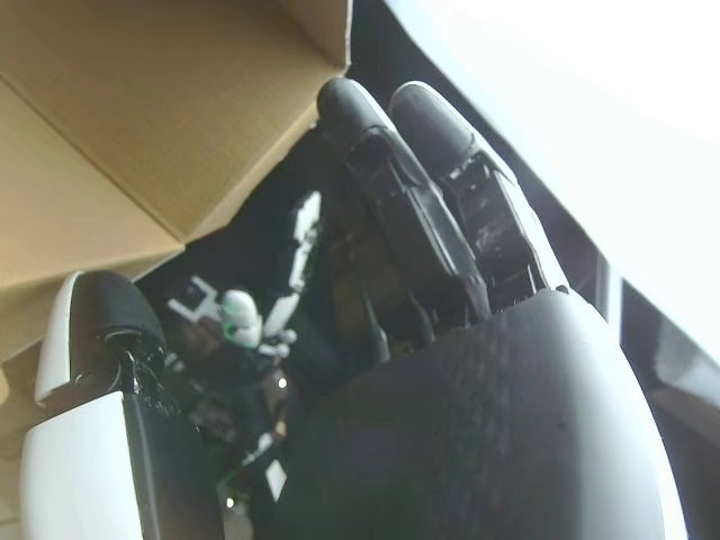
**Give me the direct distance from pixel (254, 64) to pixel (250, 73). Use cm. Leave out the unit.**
0.6

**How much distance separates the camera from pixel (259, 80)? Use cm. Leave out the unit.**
22.7

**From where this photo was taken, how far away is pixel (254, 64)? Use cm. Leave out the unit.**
22.6

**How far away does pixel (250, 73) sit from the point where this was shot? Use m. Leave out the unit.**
0.226

